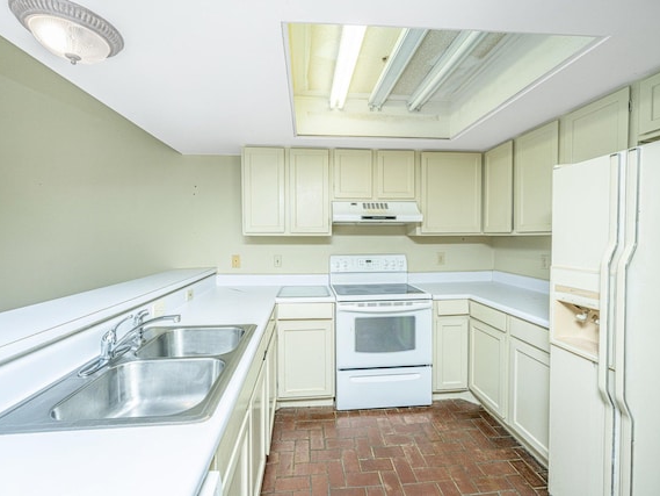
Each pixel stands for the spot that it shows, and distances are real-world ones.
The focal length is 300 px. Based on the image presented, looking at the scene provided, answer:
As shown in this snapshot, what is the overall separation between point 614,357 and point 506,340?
855 millimetres

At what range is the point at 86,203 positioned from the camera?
2.07m

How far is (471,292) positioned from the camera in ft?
8.28

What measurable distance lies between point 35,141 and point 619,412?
3.15 m

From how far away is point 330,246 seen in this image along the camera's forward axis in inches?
115

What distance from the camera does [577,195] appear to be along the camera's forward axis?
1331 mm

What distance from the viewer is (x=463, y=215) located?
2726 mm

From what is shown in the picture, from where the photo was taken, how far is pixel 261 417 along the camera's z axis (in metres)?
1.53

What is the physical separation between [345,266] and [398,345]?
35.2 inches

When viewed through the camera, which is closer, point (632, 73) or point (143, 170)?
point (632, 73)

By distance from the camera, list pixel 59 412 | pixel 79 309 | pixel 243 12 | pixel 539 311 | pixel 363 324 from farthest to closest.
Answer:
pixel 363 324
pixel 539 311
pixel 79 309
pixel 243 12
pixel 59 412

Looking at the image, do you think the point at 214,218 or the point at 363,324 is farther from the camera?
the point at 214,218

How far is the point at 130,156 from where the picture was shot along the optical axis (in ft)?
8.16

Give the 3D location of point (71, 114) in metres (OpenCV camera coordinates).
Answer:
(-1.70, -0.87, 1.94)

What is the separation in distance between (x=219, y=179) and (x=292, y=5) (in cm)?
204

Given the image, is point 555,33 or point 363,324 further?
point 363,324

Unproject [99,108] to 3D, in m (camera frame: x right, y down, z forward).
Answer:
(-1.70, -1.02, 2.18)

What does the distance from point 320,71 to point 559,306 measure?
6.57 ft

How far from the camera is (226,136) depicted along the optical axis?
7.62 ft

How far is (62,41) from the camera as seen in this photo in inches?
40.2

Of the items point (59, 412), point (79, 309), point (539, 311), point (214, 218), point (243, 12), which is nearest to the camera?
point (59, 412)

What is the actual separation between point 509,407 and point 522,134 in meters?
1.97

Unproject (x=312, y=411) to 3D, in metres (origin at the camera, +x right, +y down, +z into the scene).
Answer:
(-0.14, 1.30, 2.34)
